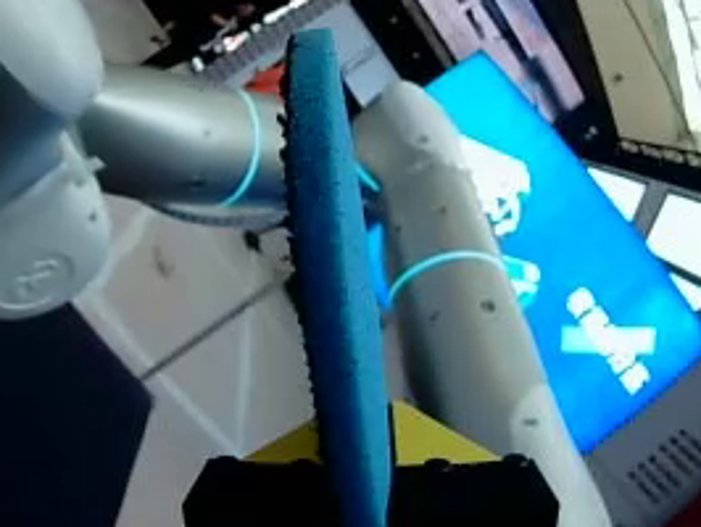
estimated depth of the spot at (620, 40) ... 6.29 m
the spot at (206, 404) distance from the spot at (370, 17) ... 6.36 m
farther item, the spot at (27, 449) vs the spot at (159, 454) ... the spot at (159, 454)
